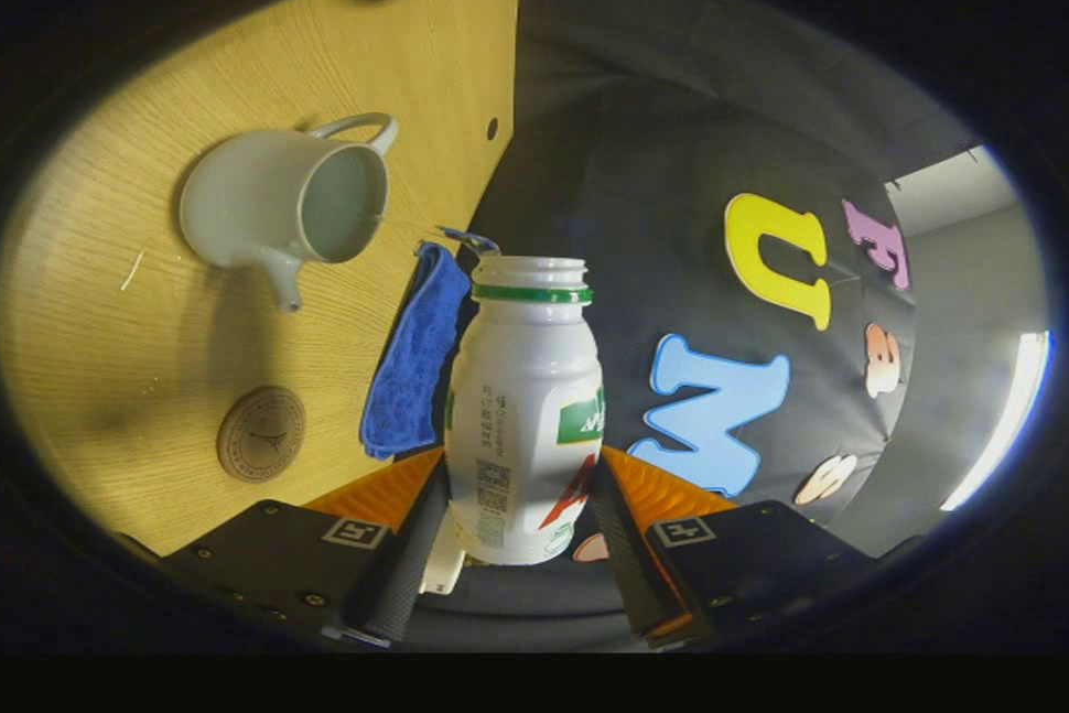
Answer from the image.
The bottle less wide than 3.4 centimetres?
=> no
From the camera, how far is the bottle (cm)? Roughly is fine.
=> 10 centimetres
